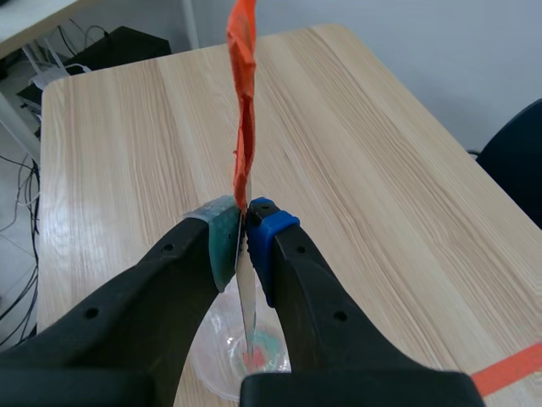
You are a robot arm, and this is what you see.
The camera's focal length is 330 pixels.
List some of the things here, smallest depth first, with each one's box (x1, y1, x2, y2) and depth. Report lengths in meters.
1. red tape strip: [471, 343, 542, 397]; 0.340 m
2. clear plastic bowl: [190, 278, 290, 401]; 0.341 m
3. black chair: [469, 99, 542, 228]; 0.486 m
4. black box: [17, 26, 171, 116]; 1.046 m

